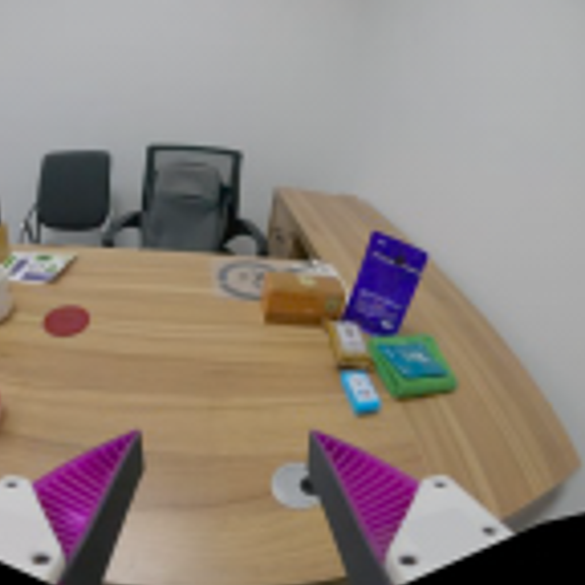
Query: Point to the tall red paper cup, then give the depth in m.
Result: I don't see a tall red paper cup.
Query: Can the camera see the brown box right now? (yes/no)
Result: Yes.
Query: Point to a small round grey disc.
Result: (290, 481)
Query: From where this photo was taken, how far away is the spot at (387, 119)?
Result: Looks like 1.473 meters.
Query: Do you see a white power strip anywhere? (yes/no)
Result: No.
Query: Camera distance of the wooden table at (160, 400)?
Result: The depth is 0.455 meters.
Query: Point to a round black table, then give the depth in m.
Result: I can't answer that: there isn't a round black table in the photo.
